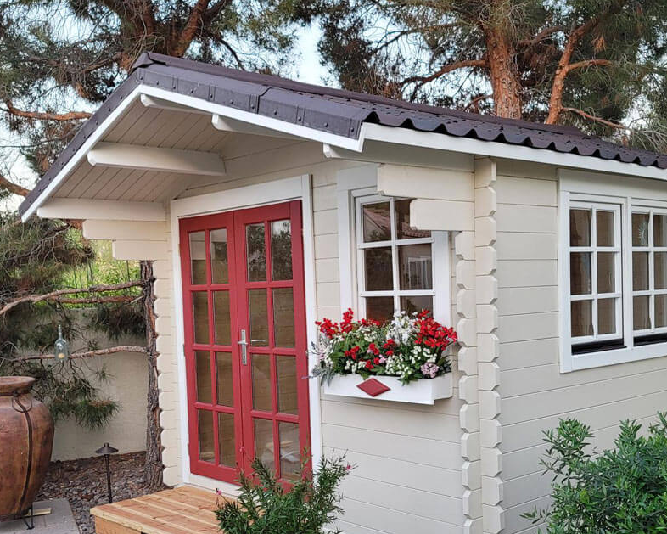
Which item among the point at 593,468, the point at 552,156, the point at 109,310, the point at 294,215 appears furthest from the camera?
the point at 109,310

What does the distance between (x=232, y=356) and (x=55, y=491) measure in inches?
88.8

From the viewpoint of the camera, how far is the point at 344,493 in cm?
403

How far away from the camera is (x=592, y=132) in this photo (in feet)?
24.2

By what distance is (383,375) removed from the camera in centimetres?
361

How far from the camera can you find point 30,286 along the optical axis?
619 centimetres

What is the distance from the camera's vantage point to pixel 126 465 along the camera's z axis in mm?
6697

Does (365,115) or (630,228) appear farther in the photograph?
(630,228)

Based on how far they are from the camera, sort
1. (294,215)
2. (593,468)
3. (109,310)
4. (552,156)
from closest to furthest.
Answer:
(593,468) → (552,156) → (294,215) → (109,310)

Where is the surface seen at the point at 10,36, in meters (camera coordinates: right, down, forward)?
(-2.53, -1.81, 5.83)

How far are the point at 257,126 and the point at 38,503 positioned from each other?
372 cm

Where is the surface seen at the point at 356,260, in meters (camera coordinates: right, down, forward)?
(0.12, -0.04, 3.96)

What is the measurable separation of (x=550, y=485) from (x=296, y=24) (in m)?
5.03

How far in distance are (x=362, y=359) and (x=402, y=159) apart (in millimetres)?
1052

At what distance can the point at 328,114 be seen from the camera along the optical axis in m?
2.89

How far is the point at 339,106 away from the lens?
296cm

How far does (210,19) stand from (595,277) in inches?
152

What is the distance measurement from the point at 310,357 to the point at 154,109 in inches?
63.8

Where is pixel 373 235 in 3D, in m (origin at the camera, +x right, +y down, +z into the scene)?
(0.21, -0.17, 3.91)

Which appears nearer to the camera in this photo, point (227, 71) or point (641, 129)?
point (227, 71)

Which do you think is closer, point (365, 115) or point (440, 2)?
point (365, 115)

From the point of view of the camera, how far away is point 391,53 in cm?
769

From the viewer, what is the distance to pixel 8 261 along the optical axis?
5983mm
